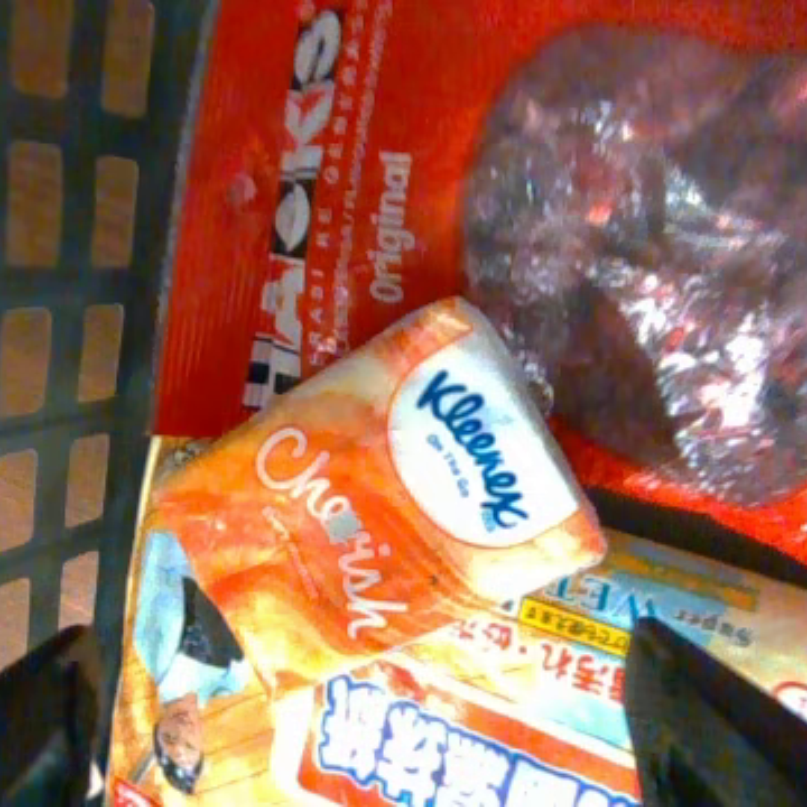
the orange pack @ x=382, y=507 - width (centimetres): 5
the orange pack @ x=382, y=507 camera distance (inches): 5
